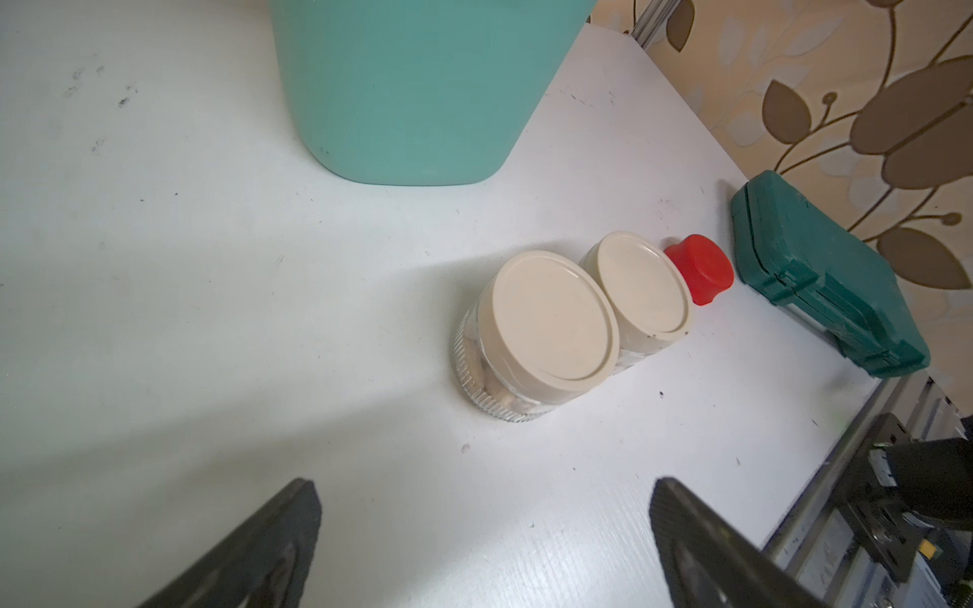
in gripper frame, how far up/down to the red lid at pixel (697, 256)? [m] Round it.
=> Move the gripper 0.03 metres down.
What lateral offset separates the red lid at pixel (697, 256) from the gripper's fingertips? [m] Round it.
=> Something like 0.22 metres to the right.
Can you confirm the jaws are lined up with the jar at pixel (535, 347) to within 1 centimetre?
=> No.
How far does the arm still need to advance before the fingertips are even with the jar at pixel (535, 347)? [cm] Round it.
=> Still 8 centimetres.
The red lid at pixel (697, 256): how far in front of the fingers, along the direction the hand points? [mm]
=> 270 millimetres more.
